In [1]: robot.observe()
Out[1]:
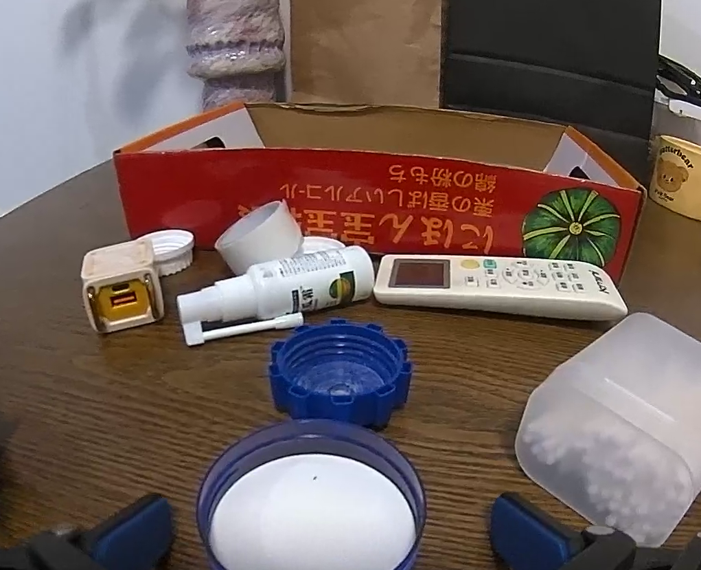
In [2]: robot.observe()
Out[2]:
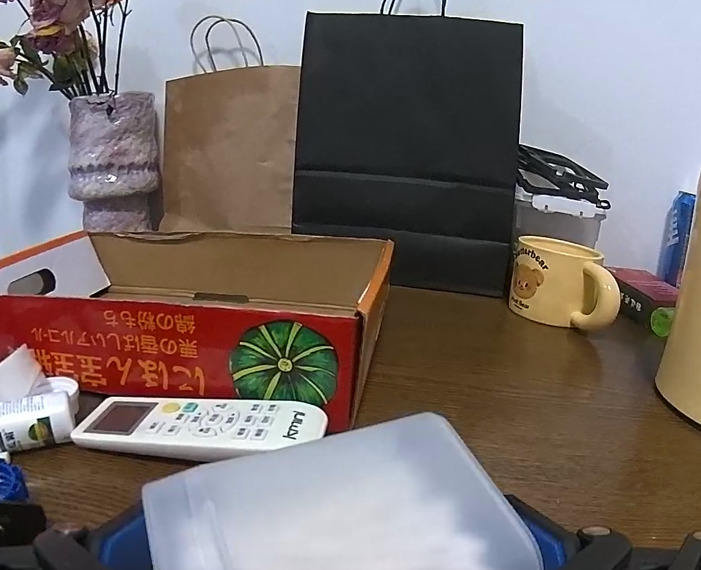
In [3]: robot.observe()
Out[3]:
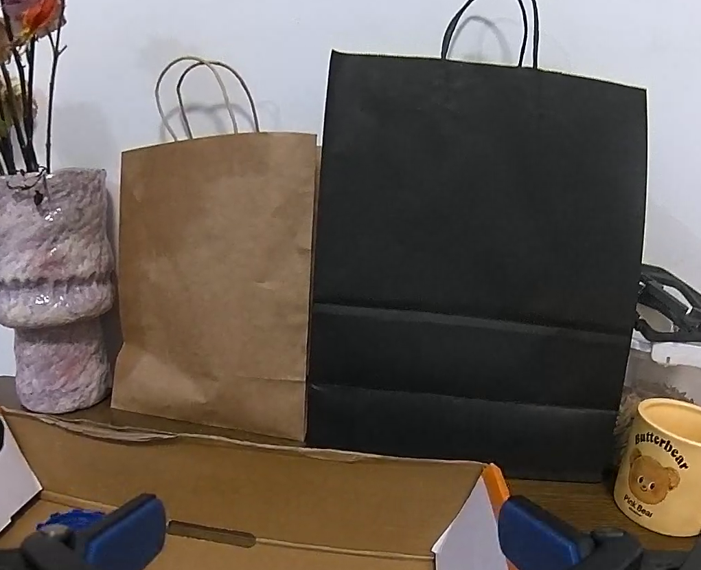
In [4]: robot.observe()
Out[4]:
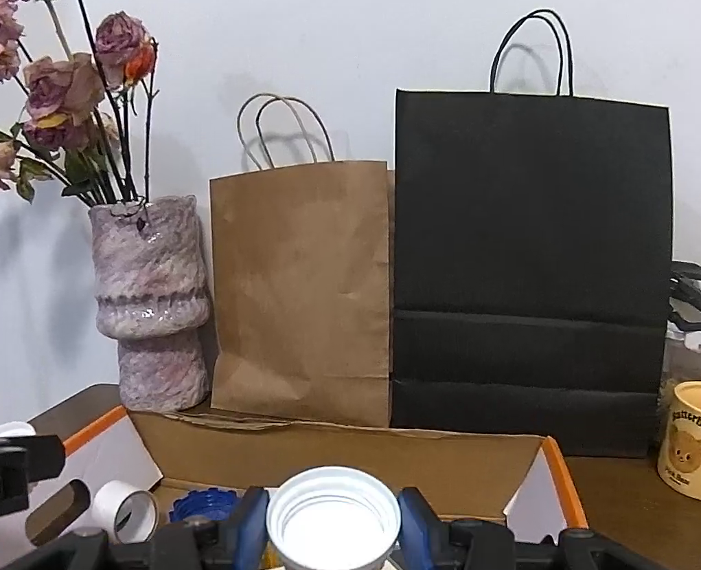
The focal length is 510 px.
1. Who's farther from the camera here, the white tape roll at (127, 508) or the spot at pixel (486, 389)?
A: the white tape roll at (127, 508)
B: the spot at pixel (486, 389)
B: the spot at pixel (486, 389)
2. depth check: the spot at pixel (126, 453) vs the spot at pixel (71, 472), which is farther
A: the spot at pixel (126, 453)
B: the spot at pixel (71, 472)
A: the spot at pixel (126, 453)
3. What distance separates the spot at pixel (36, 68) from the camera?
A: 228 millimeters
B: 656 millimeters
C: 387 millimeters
C: 387 millimeters
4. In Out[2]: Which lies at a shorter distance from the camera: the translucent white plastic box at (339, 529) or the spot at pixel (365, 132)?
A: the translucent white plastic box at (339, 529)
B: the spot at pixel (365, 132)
A: the translucent white plastic box at (339, 529)
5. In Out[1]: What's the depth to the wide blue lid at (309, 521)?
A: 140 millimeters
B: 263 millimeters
A: 140 millimeters
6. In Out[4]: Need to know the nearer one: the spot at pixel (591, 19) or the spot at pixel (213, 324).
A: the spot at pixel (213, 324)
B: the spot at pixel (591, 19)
B: the spot at pixel (591, 19)
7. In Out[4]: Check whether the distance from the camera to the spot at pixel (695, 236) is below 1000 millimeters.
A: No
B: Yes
B: Yes
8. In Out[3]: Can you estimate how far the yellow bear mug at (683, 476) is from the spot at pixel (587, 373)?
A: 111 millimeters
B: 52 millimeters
A: 111 millimeters
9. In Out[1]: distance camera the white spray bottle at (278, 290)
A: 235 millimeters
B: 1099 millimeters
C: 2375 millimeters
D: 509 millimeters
A: 235 millimeters
